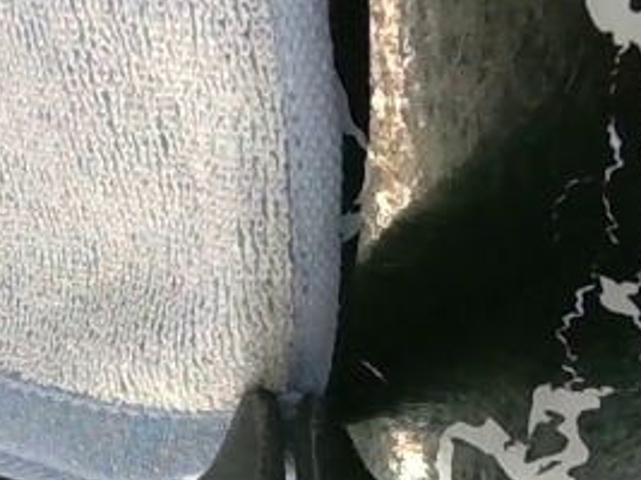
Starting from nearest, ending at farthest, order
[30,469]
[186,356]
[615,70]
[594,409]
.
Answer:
[615,70], [594,409], [186,356], [30,469]

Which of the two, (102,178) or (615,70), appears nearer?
(615,70)

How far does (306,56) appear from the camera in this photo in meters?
0.119

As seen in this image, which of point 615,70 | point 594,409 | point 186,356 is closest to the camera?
point 615,70

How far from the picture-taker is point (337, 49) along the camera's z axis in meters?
0.119

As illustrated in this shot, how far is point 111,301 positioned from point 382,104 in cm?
5.9

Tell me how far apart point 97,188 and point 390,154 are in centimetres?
4.8

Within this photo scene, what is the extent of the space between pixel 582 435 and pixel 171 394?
0.217 ft

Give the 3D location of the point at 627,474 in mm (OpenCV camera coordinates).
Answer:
(43, 33, 132)

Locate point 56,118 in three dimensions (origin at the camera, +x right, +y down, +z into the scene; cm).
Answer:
(-3.9, -1.8, 14.1)

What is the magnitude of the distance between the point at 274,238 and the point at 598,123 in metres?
0.047

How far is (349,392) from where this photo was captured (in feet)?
0.481

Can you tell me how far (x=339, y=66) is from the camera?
12.0 cm

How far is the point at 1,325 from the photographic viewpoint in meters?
0.167

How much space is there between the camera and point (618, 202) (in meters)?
0.113

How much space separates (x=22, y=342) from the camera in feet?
0.546

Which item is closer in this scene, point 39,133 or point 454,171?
point 454,171

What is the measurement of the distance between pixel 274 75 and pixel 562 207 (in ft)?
0.131

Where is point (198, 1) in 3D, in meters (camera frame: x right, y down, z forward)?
(-0.016, -0.031, 0.122)

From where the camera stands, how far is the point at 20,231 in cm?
15.4

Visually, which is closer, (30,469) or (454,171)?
(454,171)

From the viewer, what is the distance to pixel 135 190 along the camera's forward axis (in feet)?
0.460

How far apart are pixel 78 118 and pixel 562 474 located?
0.290 ft
